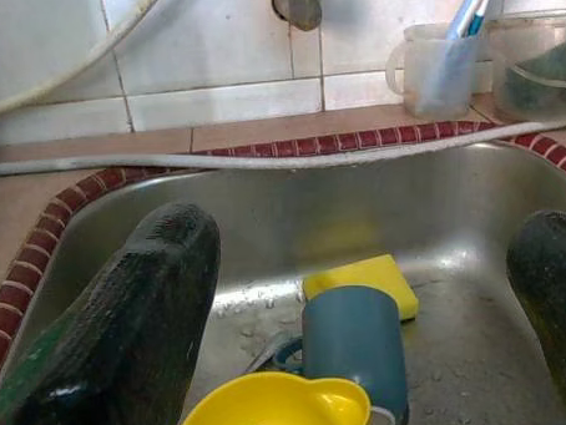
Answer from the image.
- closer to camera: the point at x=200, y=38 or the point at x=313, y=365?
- Between the point at x=200, y=38 and the point at x=313, y=365, the one that comes first in depth is the point at x=313, y=365.
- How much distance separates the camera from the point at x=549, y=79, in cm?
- The distance between the camera and the point at x=549, y=79 comes out to 40 centimetres.
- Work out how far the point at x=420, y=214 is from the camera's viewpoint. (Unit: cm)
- The point at x=420, y=214 has a depth from the camera of 48 centimetres.
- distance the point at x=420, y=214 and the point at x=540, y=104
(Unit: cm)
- In the real scene, the point at x=420, y=214 and the point at x=540, y=104 are separated by 15 centimetres, point to point.
